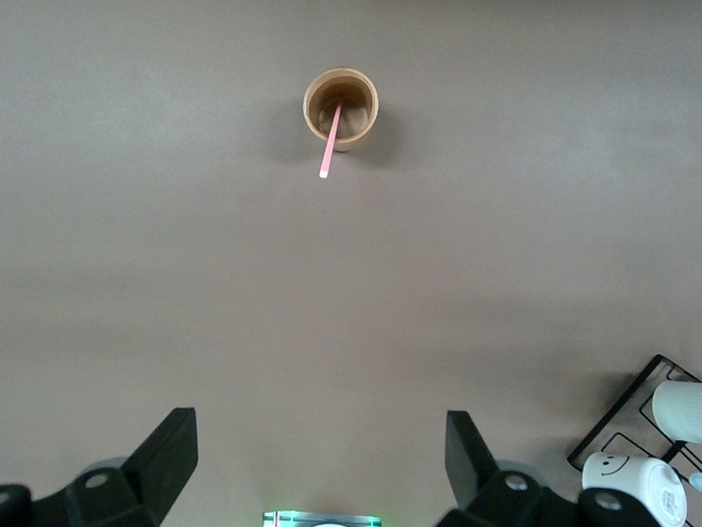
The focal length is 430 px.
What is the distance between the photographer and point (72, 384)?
65.7 centimetres

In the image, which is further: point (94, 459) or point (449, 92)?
point (94, 459)

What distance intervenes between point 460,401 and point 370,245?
0.29 m

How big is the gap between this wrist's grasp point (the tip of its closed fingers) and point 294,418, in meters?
0.54

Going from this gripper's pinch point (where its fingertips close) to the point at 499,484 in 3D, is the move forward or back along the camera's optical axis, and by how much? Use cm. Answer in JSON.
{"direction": "back", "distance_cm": 6.0}

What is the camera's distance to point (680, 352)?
0.65 m

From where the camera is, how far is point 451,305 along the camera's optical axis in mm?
636

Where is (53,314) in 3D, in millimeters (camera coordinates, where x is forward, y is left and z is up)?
(636, 455, -75)

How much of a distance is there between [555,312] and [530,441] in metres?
0.22

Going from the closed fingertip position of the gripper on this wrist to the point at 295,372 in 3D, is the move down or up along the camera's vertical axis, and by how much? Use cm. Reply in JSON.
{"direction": "down", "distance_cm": 10.6}

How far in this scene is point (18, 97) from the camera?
577 millimetres

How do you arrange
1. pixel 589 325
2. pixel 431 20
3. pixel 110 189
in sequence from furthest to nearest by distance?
pixel 589 325 > pixel 110 189 > pixel 431 20

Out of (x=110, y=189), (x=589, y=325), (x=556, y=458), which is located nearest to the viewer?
(x=110, y=189)

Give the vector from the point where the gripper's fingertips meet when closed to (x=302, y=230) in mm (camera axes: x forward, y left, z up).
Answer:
(450, 64, 111)

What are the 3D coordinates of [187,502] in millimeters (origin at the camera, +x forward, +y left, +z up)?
(697, 277, -393)

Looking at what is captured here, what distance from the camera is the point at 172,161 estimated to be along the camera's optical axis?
0.59m

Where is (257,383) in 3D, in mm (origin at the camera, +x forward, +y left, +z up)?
(658, 150, -184)

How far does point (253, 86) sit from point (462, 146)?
0.30 metres

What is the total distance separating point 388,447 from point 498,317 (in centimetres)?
27.1

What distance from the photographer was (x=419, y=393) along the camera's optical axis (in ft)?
2.17

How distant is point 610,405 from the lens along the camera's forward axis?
0.67m

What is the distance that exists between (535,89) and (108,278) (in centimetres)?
66.9

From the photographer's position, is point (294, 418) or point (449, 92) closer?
point (449, 92)

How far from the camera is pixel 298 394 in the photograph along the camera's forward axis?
0.66 meters

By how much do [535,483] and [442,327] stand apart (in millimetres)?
546

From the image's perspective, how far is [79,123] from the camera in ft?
1.92
